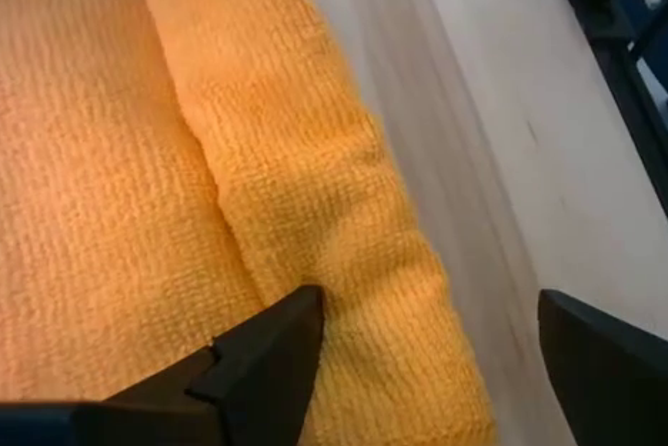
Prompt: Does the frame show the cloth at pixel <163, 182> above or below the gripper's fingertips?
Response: The cloth at pixel <163, 182> appears above the gripper's fingertips in the frame.

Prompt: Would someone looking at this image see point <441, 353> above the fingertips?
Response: No.

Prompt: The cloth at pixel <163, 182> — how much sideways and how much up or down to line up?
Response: Shift it 62 mm to the left and 29 mm up.

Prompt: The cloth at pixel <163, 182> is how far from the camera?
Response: 107 mm from the camera.

